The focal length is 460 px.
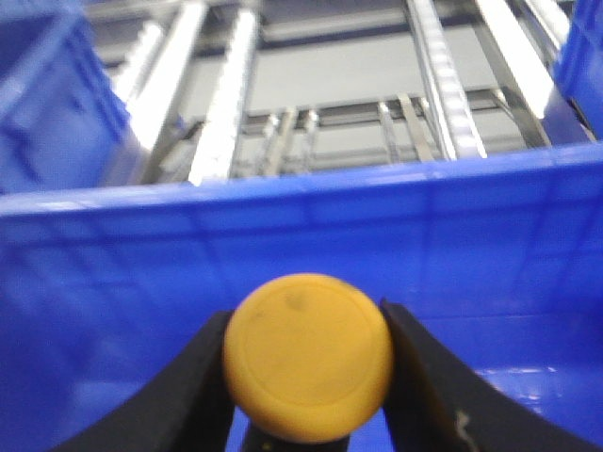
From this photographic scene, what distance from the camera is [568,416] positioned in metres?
0.310

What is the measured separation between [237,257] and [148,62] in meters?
0.576

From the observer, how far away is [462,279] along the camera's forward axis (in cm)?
32.3

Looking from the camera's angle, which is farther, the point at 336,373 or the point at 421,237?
the point at 421,237

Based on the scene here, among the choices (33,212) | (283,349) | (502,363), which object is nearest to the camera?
(283,349)

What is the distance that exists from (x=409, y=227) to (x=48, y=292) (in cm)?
25.6

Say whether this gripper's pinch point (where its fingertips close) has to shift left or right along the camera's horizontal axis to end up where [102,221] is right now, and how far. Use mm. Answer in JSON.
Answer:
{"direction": "left", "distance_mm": 125}

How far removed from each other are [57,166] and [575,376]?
0.477 m

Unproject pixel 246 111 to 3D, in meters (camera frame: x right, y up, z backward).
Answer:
(-0.077, 0.153, -0.686)

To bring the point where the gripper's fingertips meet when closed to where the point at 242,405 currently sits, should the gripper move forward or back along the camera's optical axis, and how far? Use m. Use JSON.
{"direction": "back", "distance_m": 0.021}

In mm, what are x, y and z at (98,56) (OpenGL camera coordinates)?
(-234, 185, -547)

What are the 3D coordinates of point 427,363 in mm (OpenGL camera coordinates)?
(23, -27, -84)

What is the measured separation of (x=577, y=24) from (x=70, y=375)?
577 mm

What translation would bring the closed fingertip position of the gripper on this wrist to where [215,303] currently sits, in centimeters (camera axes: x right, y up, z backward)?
(-6.6, -3.5, -23.6)

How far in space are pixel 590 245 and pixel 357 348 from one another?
0.259 m

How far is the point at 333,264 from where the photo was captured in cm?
31.3

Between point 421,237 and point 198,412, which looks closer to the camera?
point 198,412

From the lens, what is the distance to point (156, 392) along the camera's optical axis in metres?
0.078

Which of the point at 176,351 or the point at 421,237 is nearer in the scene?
the point at 421,237

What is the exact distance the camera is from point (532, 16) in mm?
699

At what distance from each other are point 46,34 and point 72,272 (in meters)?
0.359

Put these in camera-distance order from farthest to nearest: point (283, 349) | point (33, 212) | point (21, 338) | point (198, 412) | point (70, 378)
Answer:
point (70, 378) > point (21, 338) > point (33, 212) > point (283, 349) > point (198, 412)

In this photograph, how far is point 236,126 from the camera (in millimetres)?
604

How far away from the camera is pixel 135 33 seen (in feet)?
2.949

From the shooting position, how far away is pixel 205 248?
0.304 m

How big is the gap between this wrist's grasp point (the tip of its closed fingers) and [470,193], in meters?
0.181

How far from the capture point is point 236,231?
0.955ft
